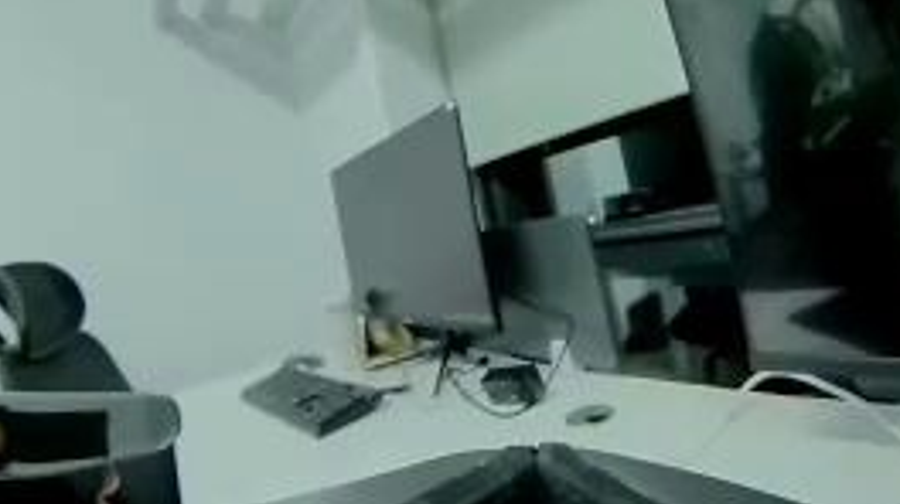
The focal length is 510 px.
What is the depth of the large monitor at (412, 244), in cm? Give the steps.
True span ≈ 35.7 cm
Endpoints: (391, 137), (429, 327)
Apparent span = √((429 - 391)² + (327 - 137)²) = 194 px
Depth = focal length · true span / apparent span = 510 · 35.7 / 194 = 93.9 cm
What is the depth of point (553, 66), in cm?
111.9
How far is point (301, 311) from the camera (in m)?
1.817
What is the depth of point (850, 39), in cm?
30.5
